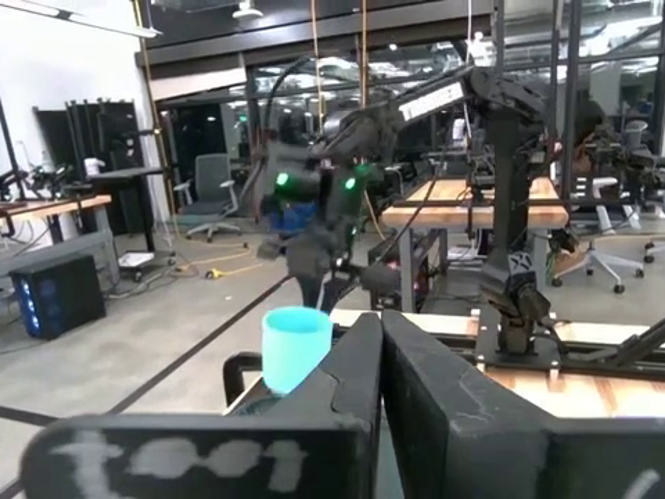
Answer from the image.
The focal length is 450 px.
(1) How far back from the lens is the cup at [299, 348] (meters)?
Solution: 0.521m.
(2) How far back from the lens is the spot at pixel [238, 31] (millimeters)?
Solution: 4702mm.
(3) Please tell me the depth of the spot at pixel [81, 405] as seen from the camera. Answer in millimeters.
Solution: 2205mm.
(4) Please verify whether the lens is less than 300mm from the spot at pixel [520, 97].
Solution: Nope.
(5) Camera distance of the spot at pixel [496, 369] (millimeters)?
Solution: 730mm.
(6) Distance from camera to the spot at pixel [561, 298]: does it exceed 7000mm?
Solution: Nope.
